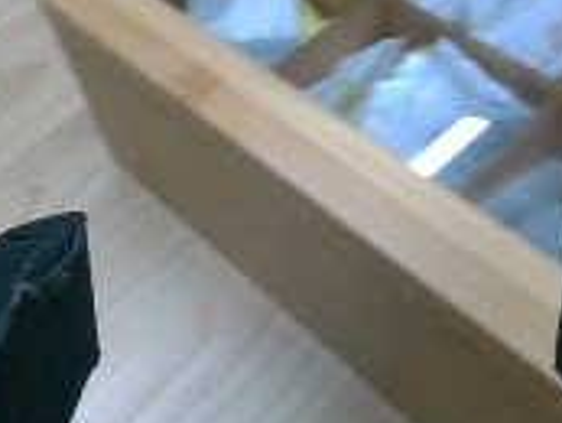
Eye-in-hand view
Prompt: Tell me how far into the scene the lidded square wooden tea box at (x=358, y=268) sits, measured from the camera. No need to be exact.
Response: Approx. 18 centimeters.

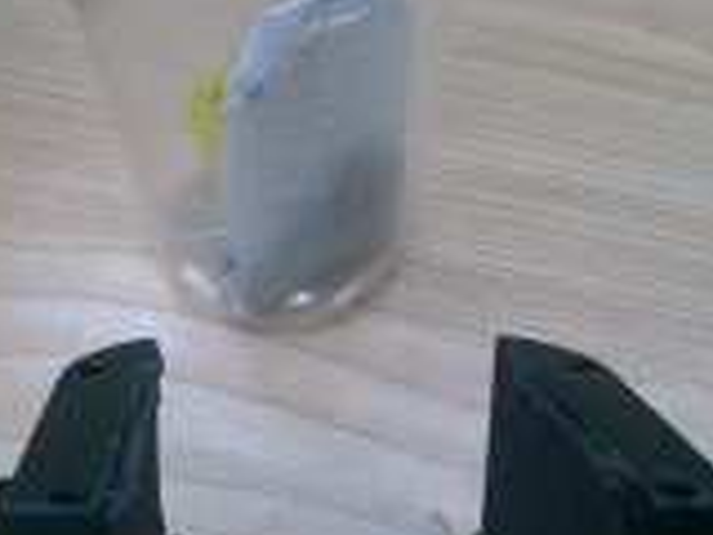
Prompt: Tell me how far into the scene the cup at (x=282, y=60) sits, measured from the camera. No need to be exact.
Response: Approx. 13 centimeters.

